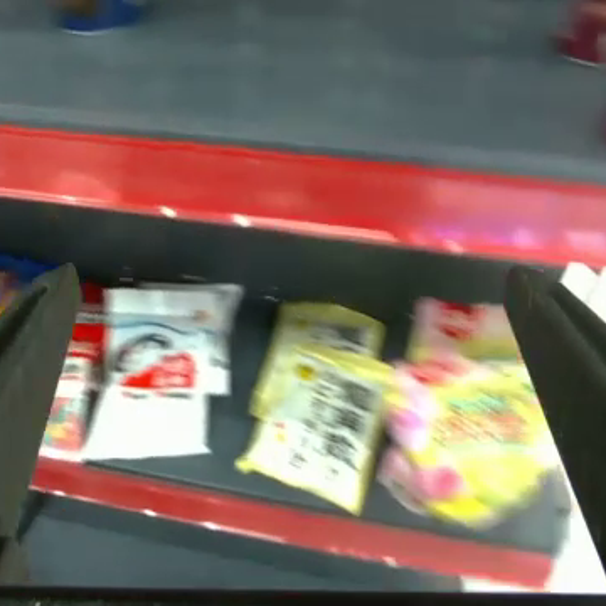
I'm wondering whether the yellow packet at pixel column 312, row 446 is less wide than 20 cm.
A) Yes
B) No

A

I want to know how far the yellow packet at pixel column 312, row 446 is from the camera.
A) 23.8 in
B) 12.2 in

A

